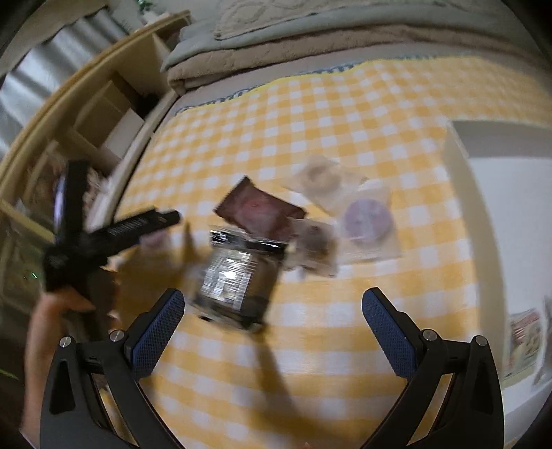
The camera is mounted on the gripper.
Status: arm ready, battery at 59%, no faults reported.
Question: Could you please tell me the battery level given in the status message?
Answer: It's at 59%.

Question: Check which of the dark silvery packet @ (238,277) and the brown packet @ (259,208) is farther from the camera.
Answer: the brown packet

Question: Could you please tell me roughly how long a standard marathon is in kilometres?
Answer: About 42 kilometres.

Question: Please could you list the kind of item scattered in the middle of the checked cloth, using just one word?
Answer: Packets

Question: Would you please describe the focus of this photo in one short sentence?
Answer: The photo is rather soft and blurry.

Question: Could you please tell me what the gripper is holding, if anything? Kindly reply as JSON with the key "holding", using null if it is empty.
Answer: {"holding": null}

